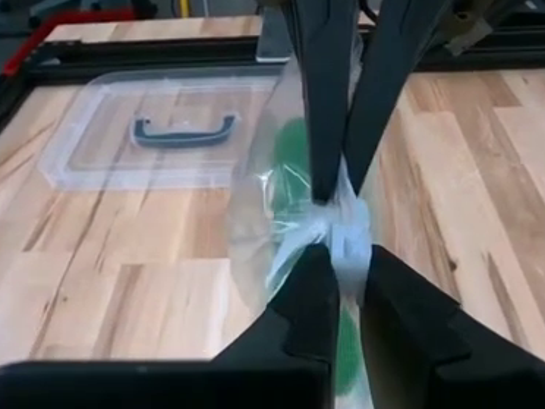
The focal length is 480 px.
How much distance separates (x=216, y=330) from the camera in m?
0.33

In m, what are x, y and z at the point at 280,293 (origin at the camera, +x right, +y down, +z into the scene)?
(0.001, 0.015, 0.079)

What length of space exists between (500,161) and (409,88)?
146 millimetres

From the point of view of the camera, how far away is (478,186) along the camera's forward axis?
0.41 metres

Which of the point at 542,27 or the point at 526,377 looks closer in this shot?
the point at 526,377

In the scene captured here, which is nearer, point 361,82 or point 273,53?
point 361,82

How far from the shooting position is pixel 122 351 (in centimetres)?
32.7

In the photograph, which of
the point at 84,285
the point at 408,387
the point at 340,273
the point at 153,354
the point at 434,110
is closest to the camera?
the point at 408,387

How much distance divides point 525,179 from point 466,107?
4.63 inches

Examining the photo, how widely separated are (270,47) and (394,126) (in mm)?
193

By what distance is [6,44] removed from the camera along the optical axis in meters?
2.66

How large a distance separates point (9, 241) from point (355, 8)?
389 mm

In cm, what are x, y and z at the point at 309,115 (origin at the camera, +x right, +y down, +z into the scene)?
(0.9, -2.1, 11.1)

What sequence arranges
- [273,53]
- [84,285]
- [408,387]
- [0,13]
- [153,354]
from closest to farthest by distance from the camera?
[408,387], [153,354], [84,285], [273,53], [0,13]

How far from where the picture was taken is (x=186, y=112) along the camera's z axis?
524 millimetres

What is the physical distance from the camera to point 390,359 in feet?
0.24

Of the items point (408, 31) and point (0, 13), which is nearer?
point (408, 31)

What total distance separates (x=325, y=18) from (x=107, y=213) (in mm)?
354

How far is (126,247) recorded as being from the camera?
39.3 cm

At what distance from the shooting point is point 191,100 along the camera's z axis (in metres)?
0.54

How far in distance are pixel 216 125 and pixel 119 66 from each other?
18.0 cm

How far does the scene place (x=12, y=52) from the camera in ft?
8.48

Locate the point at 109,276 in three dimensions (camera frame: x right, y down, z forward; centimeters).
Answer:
(-12.6, 5.5, 37.3)
